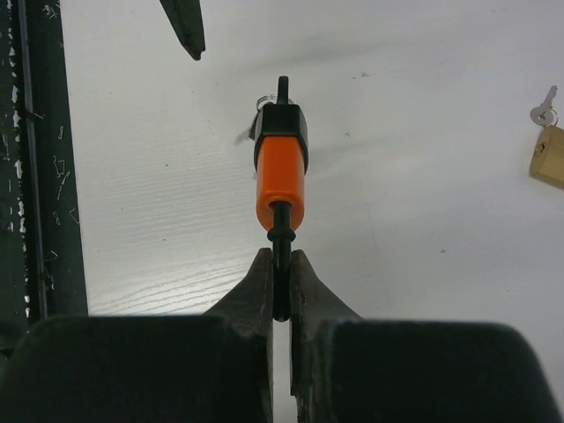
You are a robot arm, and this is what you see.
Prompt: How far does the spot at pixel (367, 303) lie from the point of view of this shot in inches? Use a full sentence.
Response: The spot at pixel (367, 303) appears at a camera distance of 11.0 in.

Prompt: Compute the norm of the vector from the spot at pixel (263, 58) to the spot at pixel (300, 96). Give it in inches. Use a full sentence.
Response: The spot at pixel (300, 96) lies at a distance from the spot at pixel (263, 58) of about 2.0 in.

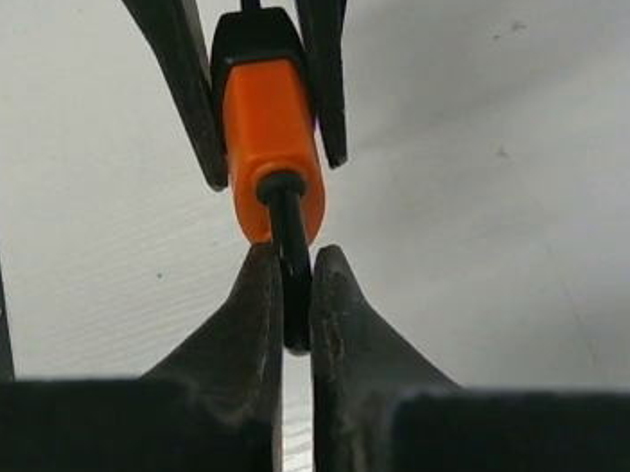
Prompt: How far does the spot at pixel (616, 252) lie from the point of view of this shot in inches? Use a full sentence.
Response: The spot at pixel (616, 252) appears at a camera distance of 11.0 in.

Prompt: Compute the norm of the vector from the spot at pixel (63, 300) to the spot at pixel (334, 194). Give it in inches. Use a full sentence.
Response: The spot at pixel (334, 194) lies at a distance from the spot at pixel (63, 300) of about 5.3 in.

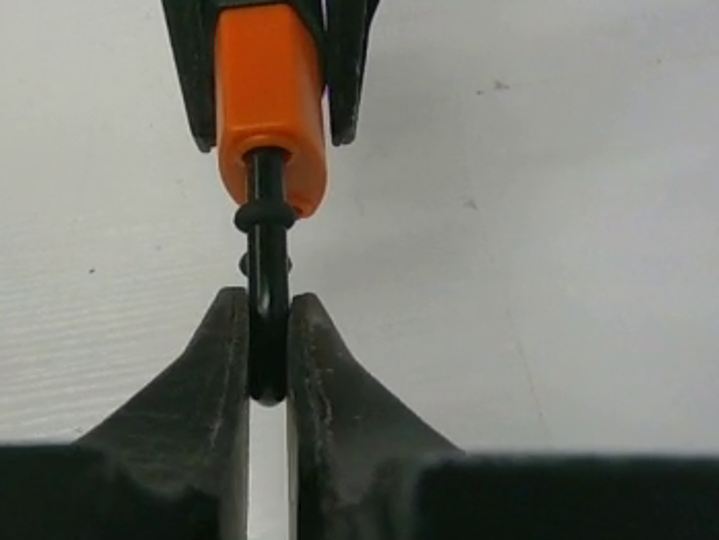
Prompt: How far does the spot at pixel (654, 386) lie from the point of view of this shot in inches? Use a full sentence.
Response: The spot at pixel (654, 386) appears at a camera distance of 12.7 in.

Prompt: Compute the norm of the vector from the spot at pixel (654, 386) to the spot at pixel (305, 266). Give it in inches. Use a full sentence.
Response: The spot at pixel (305, 266) lies at a distance from the spot at pixel (654, 386) of about 5.5 in.

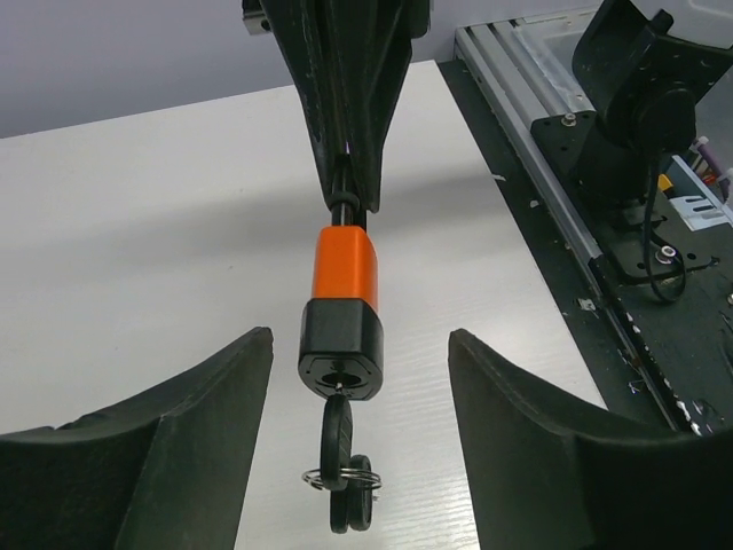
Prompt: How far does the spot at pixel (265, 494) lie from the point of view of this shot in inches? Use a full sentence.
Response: The spot at pixel (265, 494) appears at a camera distance of 10.9 in.

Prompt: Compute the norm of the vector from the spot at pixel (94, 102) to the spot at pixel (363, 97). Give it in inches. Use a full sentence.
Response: The spot at pixel (363, 97) lies at a distance from the spot at pixel (94, 102) of about 22.5 in.

